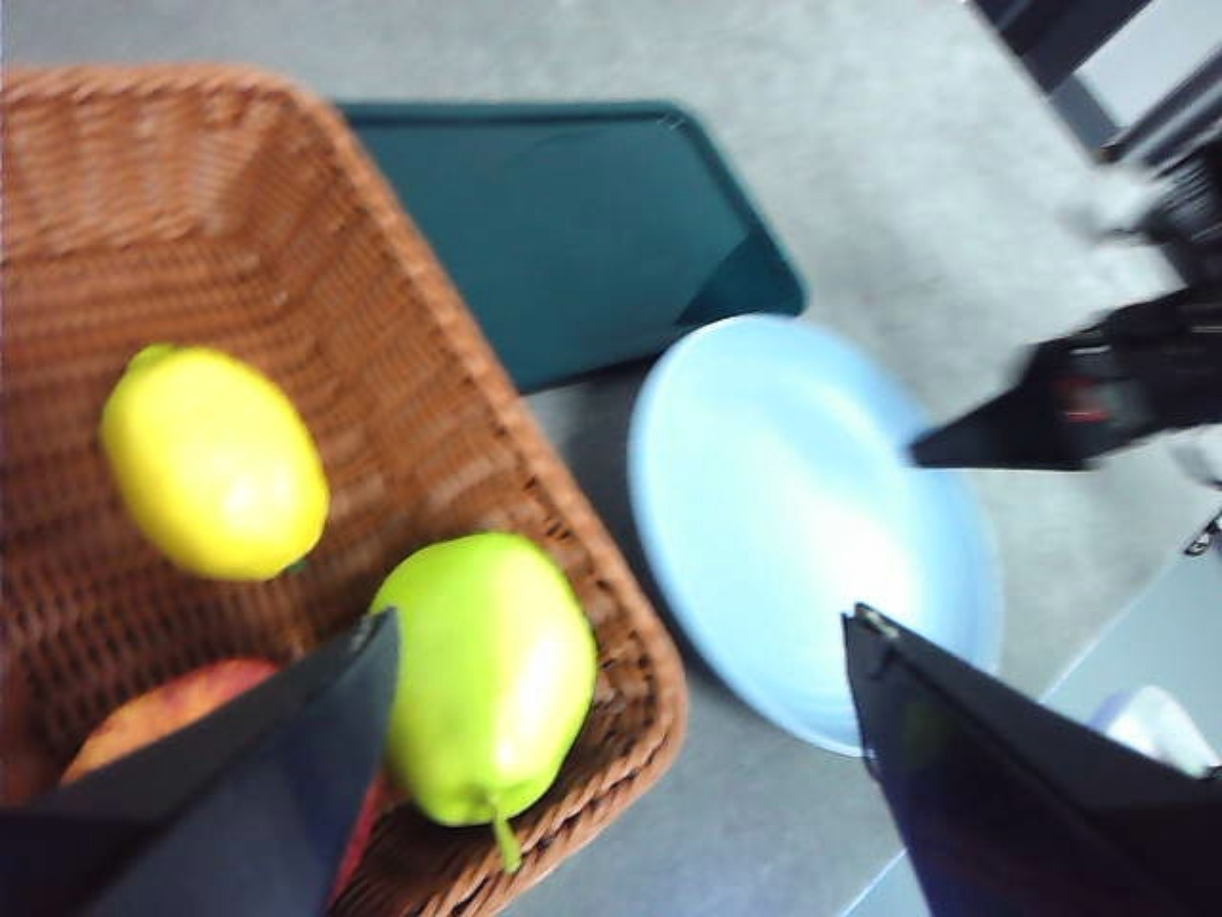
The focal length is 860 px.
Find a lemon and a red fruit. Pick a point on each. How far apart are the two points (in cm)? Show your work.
Lemon: at (216, 469), depth ≈ 24.6 cm
Red fruit: at (163, 709), depth ≈ 21.0 cm
Offset across the image ≈ 5.8 cm
Depth offset = 24.6 − 21.0 = 3.6 cm
Distance = √(offset across the image² + depth offset²) = √(5.8² + 3.6²) = 6.8 cm
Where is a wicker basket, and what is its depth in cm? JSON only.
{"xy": [575, 554], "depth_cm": 29.8}
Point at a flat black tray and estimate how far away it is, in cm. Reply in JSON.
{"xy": [556, 218], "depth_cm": 45.3}
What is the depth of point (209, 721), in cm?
7.5
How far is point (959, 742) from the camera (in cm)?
7.9
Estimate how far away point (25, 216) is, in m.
0.30
